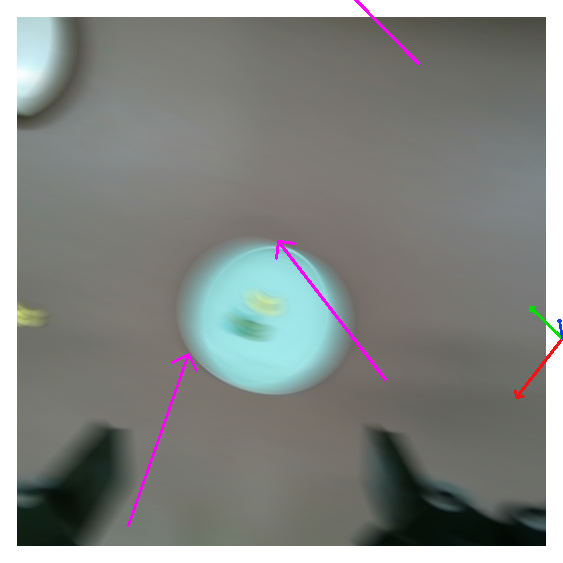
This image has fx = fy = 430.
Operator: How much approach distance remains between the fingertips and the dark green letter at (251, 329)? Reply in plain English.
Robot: Looking down the gripper's axis, the fingertips are behind the dark green letter at (251, 329) by 409 millimeters.
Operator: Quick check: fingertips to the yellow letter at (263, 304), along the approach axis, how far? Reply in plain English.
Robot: Counting only the direction the gripper points, the yellow letter at (263, 304) is ahead of the jaw tips by 410 millimeters.
